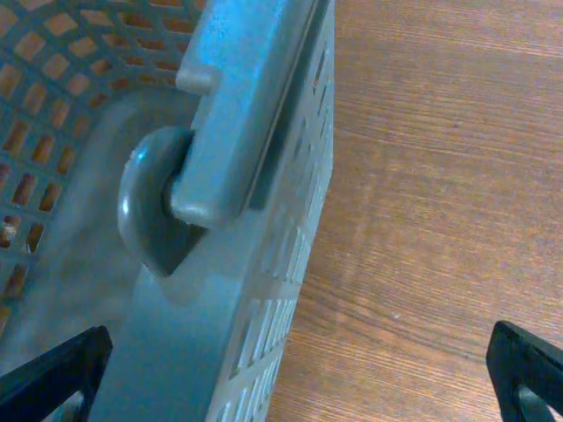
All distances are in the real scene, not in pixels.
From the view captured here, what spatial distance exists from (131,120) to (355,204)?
22.5cm

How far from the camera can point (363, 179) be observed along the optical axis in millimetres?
335

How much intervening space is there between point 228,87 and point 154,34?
0.265 metres

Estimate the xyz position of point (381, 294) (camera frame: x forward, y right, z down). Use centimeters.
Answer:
(30.7, 8.2, 6.9)

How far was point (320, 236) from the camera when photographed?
1.087 ft

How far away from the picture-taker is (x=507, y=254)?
11.41 inches

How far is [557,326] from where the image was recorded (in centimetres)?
26.9

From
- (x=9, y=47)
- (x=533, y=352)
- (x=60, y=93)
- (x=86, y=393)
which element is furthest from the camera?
(x=60, y=93)

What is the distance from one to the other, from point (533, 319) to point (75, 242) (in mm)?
384

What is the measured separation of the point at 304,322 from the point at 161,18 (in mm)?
258

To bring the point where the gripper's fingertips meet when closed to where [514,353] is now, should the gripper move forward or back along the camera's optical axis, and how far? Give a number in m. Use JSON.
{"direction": "back", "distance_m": 0.018}

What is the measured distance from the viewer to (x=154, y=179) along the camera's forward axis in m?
0.065

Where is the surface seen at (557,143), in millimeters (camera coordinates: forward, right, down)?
(301, 230, -56)

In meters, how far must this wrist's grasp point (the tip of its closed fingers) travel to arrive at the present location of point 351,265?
0.231

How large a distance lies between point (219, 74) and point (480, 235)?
289 millimetres

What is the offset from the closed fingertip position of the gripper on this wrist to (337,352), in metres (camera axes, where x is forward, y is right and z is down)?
(0.209, 0.040, 0.080)

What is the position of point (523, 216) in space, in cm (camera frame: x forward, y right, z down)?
(29.4, 19.5, 0.4)

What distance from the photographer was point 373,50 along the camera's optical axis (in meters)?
0.366

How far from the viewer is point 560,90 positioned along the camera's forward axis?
31.1cm

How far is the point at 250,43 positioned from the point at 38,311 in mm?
355

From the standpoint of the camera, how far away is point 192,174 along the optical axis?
0.220 feet

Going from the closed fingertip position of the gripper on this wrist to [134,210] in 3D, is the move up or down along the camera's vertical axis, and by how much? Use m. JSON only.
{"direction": "up", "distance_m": 0.034}

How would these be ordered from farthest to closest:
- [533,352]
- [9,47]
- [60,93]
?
1. [60,93]
2. [9,47]
3. [533,352]

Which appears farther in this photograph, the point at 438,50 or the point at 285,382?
the point at 438,50

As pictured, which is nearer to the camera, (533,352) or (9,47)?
(533,352)

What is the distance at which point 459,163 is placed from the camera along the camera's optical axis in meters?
0.317

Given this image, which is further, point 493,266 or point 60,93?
point 60,93
